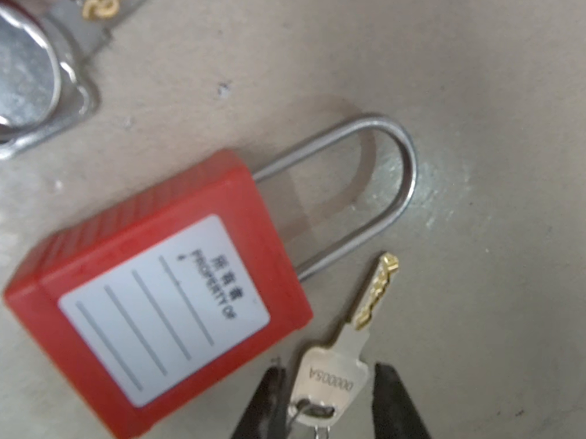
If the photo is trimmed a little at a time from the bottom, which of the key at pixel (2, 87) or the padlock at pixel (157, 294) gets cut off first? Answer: the padlock
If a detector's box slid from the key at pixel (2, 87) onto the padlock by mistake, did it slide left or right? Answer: right
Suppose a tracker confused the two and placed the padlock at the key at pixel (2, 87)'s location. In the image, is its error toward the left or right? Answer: left
